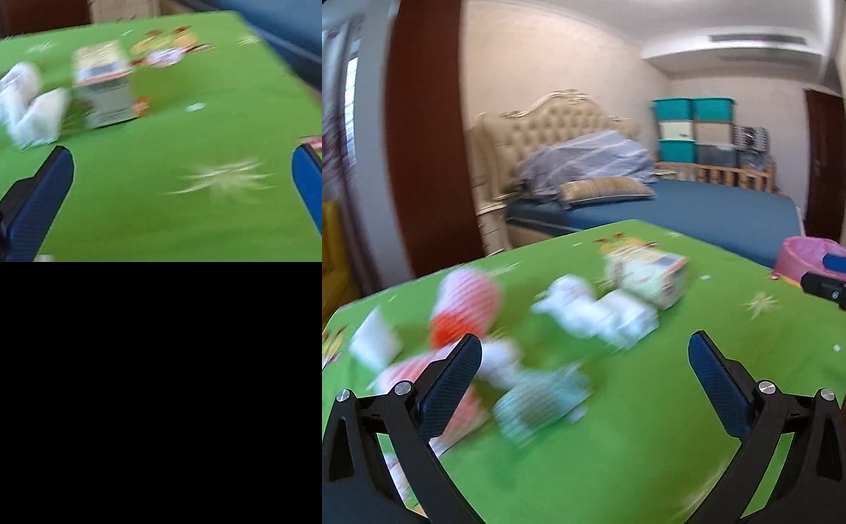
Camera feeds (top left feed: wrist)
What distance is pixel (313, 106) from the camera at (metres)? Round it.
Pixel (313, 106) sits about 0.27 metres away.
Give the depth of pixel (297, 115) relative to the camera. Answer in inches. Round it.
That's 10 inches.
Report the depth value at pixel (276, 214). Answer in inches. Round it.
Approximately 7 inches.
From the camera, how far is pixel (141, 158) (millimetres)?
247 millimetres, roughly.
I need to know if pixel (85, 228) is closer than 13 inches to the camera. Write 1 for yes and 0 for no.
1
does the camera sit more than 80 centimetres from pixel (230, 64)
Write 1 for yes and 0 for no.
0
